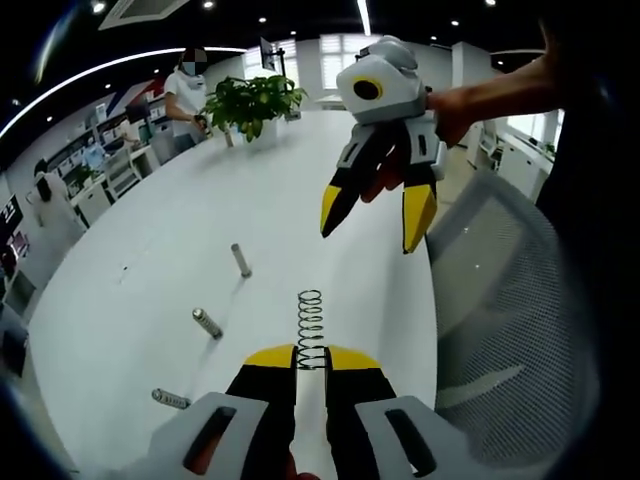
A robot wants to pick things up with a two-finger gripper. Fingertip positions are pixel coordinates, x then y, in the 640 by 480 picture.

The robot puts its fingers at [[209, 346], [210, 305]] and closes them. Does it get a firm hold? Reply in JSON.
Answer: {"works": true}

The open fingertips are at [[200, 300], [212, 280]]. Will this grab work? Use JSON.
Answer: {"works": false, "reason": "misses"}

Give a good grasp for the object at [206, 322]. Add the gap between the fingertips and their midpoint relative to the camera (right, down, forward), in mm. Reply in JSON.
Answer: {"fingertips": [[198, 335], [219, 314]], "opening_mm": 37, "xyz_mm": [-124, 88, 214]}

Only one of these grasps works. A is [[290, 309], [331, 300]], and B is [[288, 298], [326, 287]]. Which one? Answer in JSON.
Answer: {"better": "A", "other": "slips"}

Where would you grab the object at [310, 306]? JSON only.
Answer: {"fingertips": [[291, 305], [330, 302]]}

